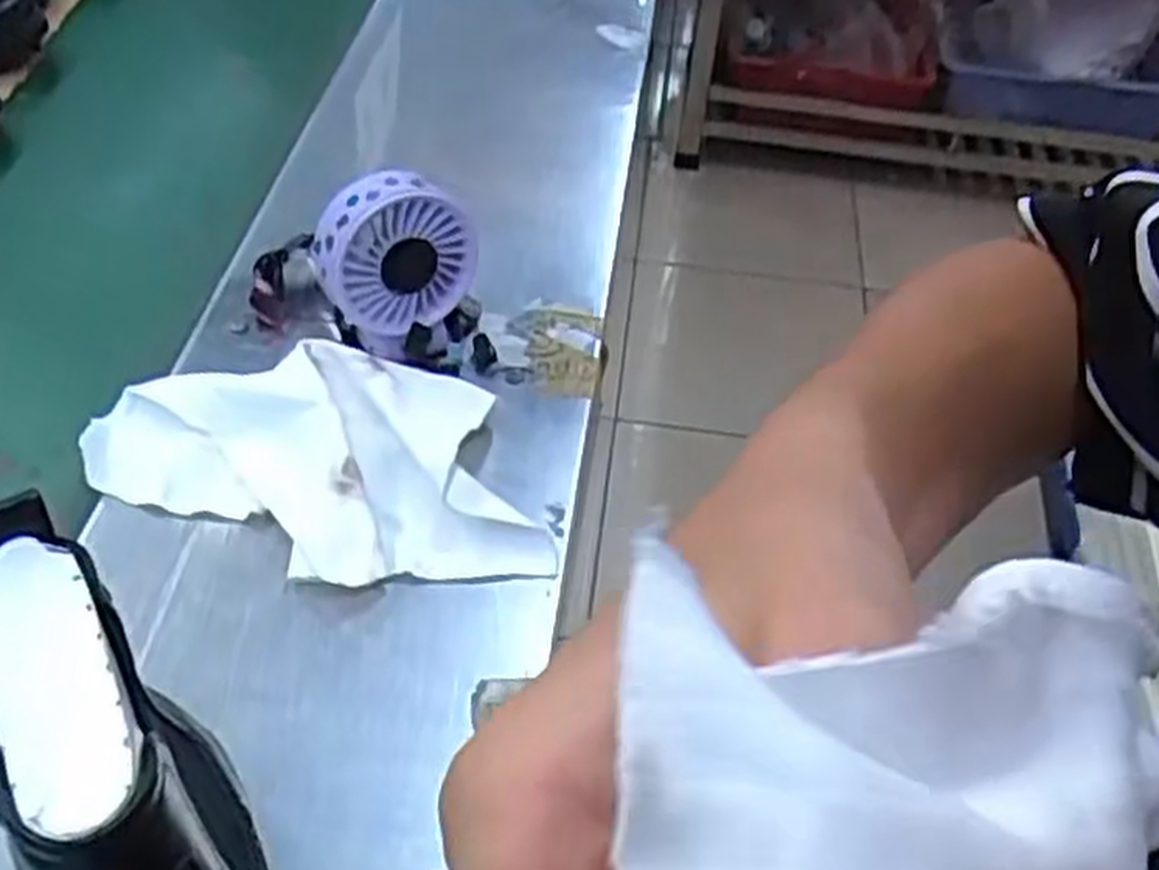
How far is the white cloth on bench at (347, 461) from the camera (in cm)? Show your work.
Opposite edges: (90, 421), (560, 558)
True size ≈ 24.7 cm
Apparent size = √((560 − 90)² + (558 − 421)²) = 490 px
Focal length ≈ 1120 px
Distance = focal length × true size / apparent size = 1120 × 24.7 / 490 = 56.5 cm
